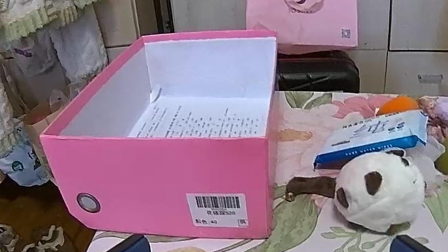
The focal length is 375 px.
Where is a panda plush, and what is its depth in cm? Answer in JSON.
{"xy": [379, 192], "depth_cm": 29.8}
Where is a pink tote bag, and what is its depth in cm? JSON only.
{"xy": [302, 2], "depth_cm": 98.6}
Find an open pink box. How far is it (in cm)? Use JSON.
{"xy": [172, 177], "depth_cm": 29.5}
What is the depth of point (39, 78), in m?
1.33
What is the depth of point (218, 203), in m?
0.31
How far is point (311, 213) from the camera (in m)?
0.36
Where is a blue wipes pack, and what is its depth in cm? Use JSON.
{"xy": [377, 137], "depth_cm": 38.0}
